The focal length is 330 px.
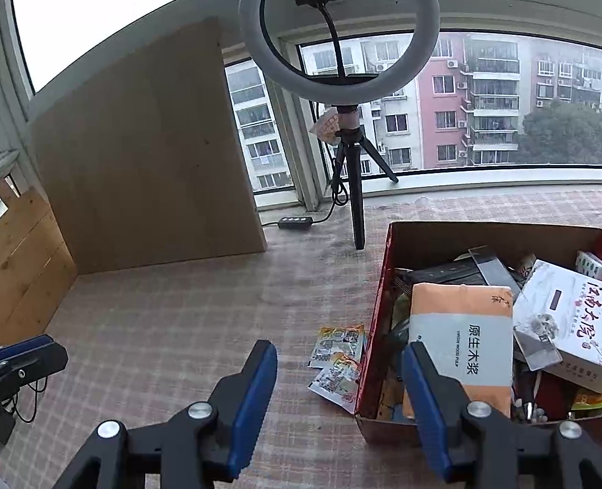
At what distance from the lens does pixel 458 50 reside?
0.447 m

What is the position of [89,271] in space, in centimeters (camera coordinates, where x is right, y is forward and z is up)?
(-54.1, 69.9, -5.9)

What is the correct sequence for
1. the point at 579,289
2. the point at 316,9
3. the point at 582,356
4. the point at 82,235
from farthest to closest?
1. the point at 82,235
2. the point at 316,9
3. the point at 579,289
4. the point at 582,356

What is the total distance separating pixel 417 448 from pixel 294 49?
1.933 ft

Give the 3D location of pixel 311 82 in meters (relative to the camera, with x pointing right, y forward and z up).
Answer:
(0.009, 0.407, 0.223)

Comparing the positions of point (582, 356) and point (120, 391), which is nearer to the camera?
point (582, 356)

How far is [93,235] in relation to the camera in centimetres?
64.0

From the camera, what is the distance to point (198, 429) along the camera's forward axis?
69 mm

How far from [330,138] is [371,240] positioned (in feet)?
0.581

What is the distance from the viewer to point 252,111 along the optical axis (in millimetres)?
588

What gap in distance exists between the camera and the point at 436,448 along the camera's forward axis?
0.065 m

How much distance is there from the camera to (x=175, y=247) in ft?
1.983

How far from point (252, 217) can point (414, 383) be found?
18.64 inches

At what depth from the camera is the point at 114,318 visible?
540mm

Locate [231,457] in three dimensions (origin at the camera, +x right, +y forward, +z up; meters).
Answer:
(-0.018, 0.064, -0.050)

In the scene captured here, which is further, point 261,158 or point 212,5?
point 261,158

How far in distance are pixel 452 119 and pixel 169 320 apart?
0.620 metres

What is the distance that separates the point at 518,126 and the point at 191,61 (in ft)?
1.988

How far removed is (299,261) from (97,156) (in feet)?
1.508

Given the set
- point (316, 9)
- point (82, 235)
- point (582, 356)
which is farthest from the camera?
point (82, 235)

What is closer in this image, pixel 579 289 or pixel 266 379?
pixel 266 379

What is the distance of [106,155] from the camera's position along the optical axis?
0.540 metres

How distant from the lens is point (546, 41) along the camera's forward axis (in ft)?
1.234
